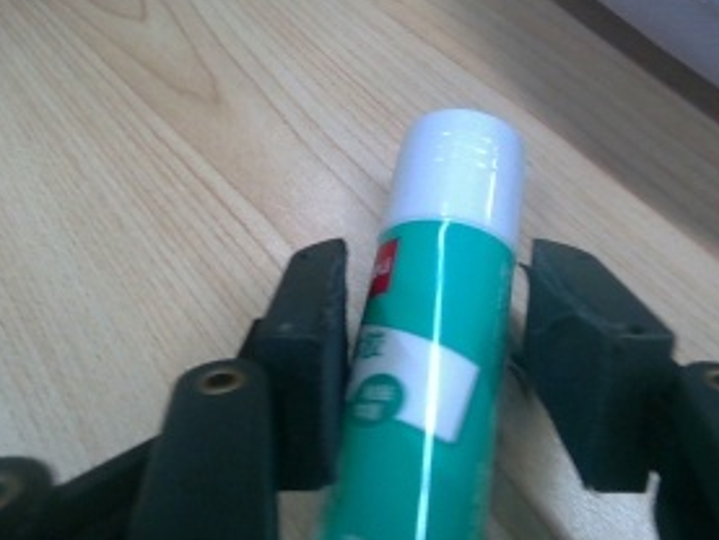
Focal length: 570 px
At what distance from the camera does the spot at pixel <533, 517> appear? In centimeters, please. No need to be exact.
In this image, the depth of the spot at pixel <533, 517> is roughly 10 centimetres.

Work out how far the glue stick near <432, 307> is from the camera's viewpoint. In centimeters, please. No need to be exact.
The glue stick near <432, 307> sits 8 centimetres from the camera.

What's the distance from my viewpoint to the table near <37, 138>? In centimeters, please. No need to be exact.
In this image, the depth of the table near <37, 138> is roughly 14 centimetres.

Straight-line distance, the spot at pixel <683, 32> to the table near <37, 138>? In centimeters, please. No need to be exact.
The direct distance between the spot at pixel <683, 32> and the table near <37, 138> works out to 15 centimetres.

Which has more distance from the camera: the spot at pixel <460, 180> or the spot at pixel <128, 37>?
Of the pair the spot at pixel <128, 37> and the spot at pixel <460, 180>, the one farther out is the spot at pixel <128, 37>.

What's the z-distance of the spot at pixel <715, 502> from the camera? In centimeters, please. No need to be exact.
The spot at pixel <715, 502> lies at roughly 5 centimetres from the camera.

